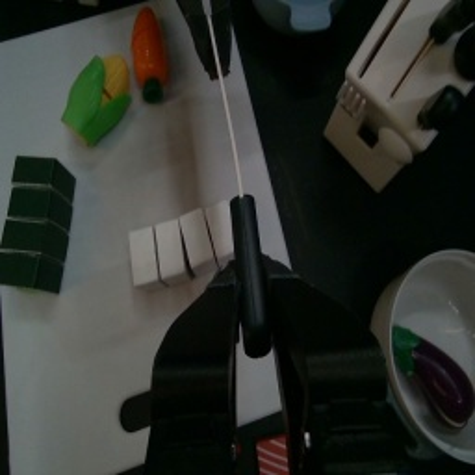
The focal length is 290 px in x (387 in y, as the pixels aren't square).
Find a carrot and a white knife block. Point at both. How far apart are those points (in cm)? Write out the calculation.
Carrot: at (149, 47), depth ~ 29.9 cm
White knife block: at (412, 84), depth ~ 19.4 cm
Difference in the image plane ~ 22.1 cm
Depth difference = 29.9 - 19.4 = 10.5 cm
Distance = sqrt(difference in the image plane**2 + depth difference**2) = sqrt(22.1**2 + 10.5**2) = 24.5 cm
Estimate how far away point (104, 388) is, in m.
0.259
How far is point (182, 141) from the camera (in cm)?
30.8
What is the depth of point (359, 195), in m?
0.295
